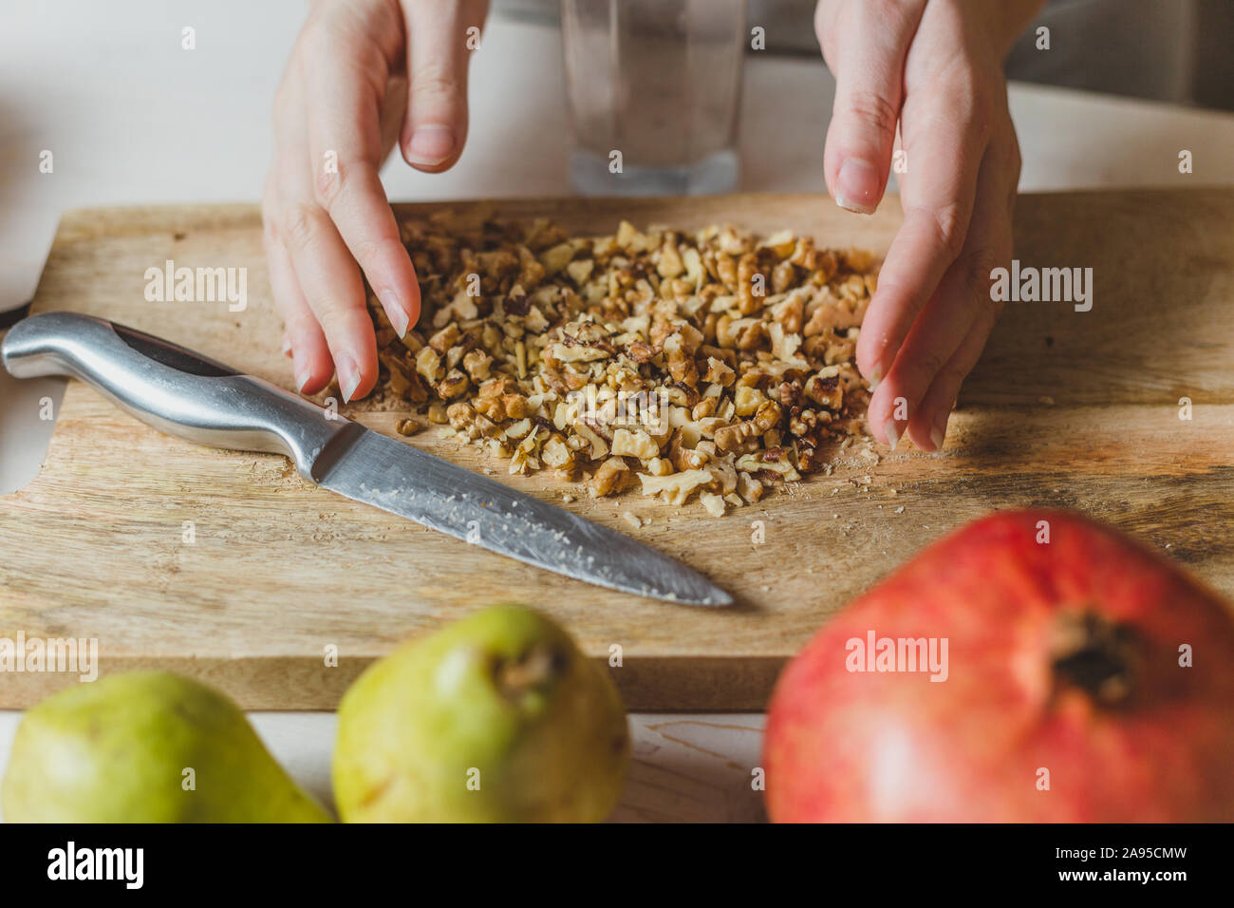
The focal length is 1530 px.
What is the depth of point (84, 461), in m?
0.531
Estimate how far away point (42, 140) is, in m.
0.729
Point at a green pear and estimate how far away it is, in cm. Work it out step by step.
Pixel: (481, 729)
Edges: (336, 744), (625, 714)
Size in pixels = √((625 − 336)² + (744 − 714)²) = 291 px
Physical size ≈ 7.1 cm
Depth = focal length × physical size / size in pixels = 1530 × 7.1 / 291 = 37.3 cm
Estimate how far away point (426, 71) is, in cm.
55.7
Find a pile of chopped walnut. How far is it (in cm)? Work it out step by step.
Pixel: (636, 351)
Edges: (377, 325), (862, 381)
Size in pixels = √((862 − 377)² + (381 − 325)²) = 488 px
Physical size ≈ 17.5 cm
Depth = focal length × physical size / size in pixels = 1530 × 17.5 / 488 = 54.9 cm
